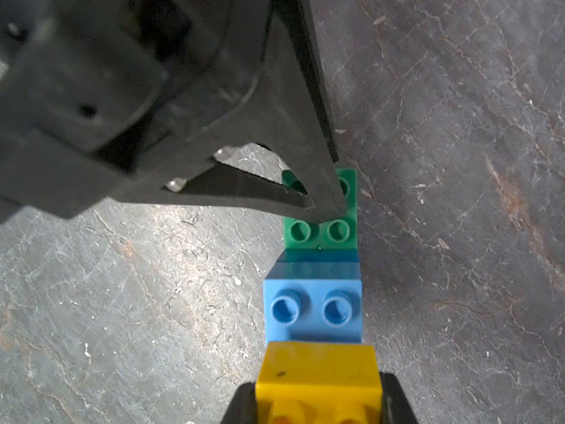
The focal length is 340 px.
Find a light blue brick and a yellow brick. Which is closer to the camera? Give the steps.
Light blue brick: at (312, 291), depth ≈ 10.8 cm
Yellow brick: at (318, 381), depth ≈ 8.6 cm
Compare the depths: 8.6 < 10.8
Closer to the camera: yellow brick
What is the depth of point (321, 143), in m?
0.10
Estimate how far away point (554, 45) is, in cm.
16.3
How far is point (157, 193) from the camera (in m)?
0.10
